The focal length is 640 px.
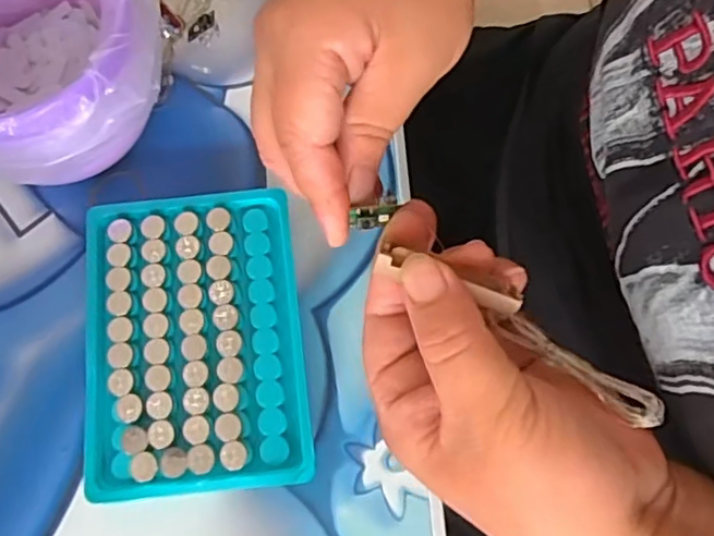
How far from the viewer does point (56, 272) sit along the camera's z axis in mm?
302

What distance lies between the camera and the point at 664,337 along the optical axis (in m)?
0.223

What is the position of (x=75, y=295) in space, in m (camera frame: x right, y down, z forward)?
(-0.137, 0.014, 0.300)

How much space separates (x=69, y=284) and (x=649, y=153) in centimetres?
25.5

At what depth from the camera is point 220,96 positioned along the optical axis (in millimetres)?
337

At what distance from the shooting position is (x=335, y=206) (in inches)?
8.91

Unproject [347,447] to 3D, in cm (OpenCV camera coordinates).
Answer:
(-0.5, 7.9, 29.0)

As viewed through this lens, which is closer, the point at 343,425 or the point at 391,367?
the point at 391,367

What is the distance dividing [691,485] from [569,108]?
22.3 cm

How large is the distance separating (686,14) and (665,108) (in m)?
0.029

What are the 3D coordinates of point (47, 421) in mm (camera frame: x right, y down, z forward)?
(-142, 70, 284)

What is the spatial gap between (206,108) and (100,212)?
0.274 feet

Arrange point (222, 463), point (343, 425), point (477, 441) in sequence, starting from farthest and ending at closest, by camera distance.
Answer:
point (343, 425) → point (222, 463) → point (477, 441)

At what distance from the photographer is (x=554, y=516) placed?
19.5 centimetres

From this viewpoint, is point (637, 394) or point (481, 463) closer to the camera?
point (481, 463)

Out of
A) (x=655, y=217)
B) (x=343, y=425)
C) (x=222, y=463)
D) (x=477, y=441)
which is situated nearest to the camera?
(x=477, y=441)

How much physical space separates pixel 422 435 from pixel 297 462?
7.5 cm

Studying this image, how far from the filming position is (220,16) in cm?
34.8

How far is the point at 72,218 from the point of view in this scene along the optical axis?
31.2 centimetres

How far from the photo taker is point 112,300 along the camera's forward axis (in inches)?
11.00

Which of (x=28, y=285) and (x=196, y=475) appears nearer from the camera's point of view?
(x=196, y=475)

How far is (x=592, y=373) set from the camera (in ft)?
0.766

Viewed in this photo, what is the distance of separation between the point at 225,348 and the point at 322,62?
13.3 cm
